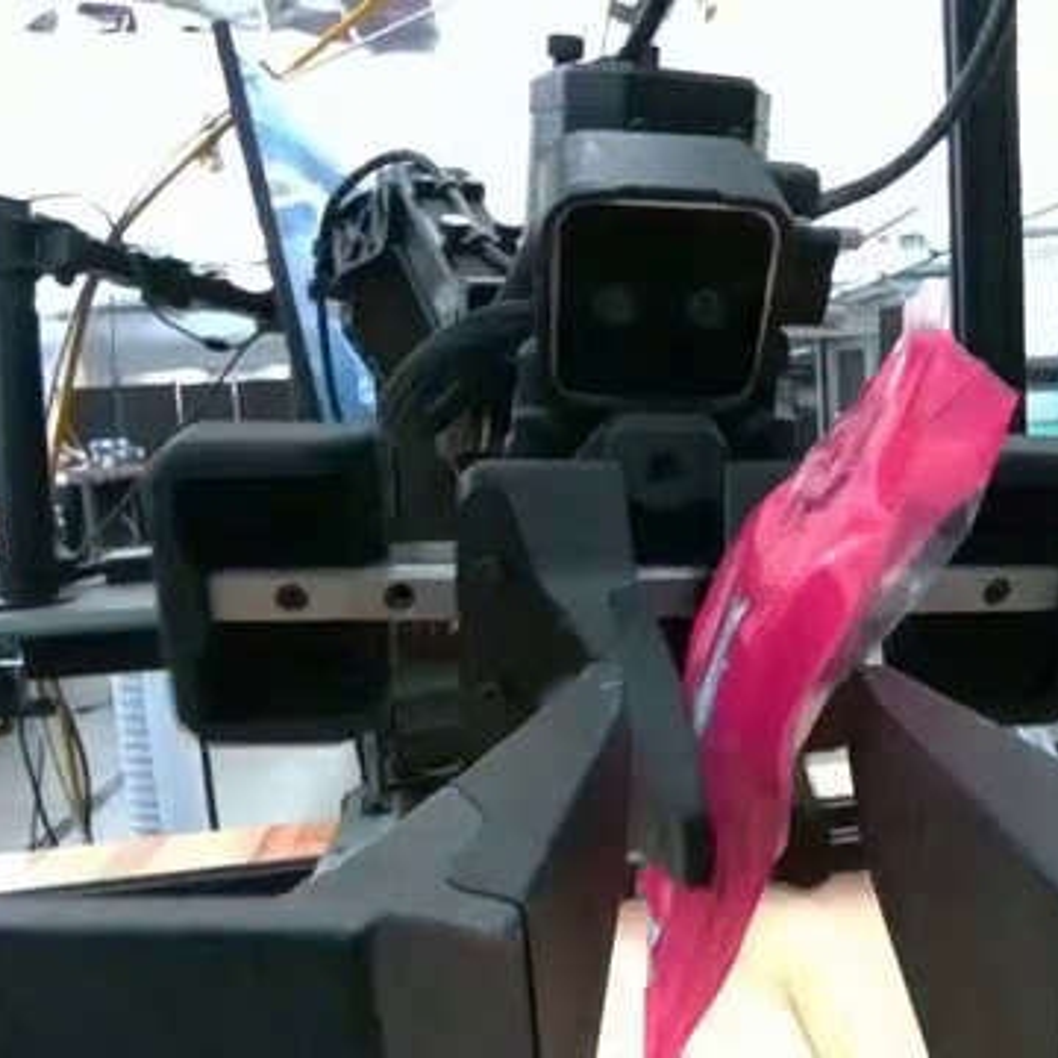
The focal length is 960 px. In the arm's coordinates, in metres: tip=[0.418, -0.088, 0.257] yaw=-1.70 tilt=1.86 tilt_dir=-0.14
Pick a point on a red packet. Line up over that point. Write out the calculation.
Red packet: pixel (844, 542)
Spot straight below the gripper: (743, 704)
Offset right in the image ≈ 0.010 m
Offset up in the image ≈ -0.013 m (as if seen from straight overhead; perspective puts the point's pixel above the landing spot)
Image right, in the arm's axes = (cos(yaw), sin(yaw)) = (cos(-1.70), sin(-1.70)) = (-0.129, -0.992)
Image up, in the arm's axes = (-sin(yaw), cos(yaw)) = (0.992, -0.129)
Move = offset right · image right + offset up · image up = 0.010 · (-0.129, -0.992) + (-0.013) · (0.992, -0.129) = (-0.014, -0.008) m
Goal = tip + move = (0.418, -0.088) + (-0.014, -0.008) = (0.404, -0.096) m
Distance to move = √((-0.014)² + (-0.008)²) = 0.016 m
Lined up to begin with (within 0.02 m)? 0.016 < 0.02, so yes
